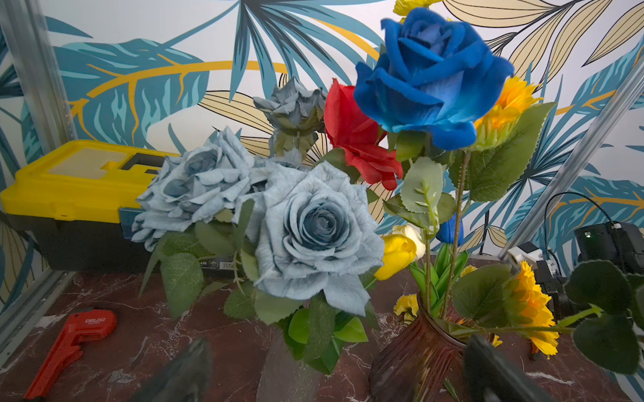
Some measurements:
How far is pixel (537, 169) beyond pixel (345, 297) as seen from the camera? (in centimetres)
Estimated 55.4 centimeters.

Range to the yellow toolbox at (75, 182)? (in centimetres)
Roughly 40.7 centimeters.

how far is it the yellow toolbox at (75, 182) to the red wrench at (71, 337)
(in centimetres)
The distance is about 21.0 centimeters.

How far off is pixel (564, 232) from pixel (537, 169)? (in centimetres)
19.3 centimeters or so.

